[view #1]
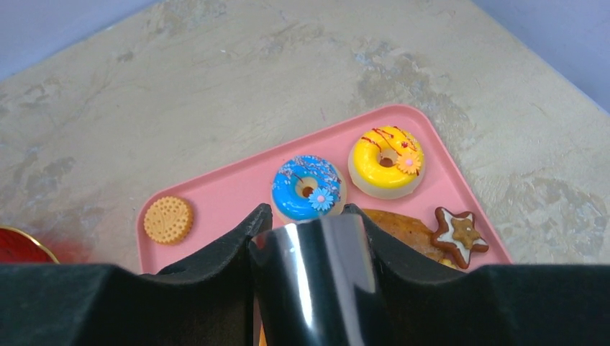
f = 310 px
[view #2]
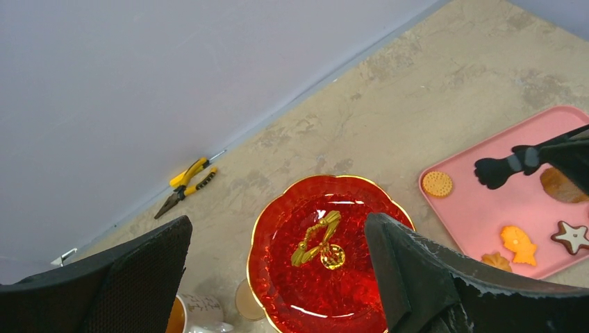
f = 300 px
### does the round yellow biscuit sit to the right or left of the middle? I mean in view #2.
Right

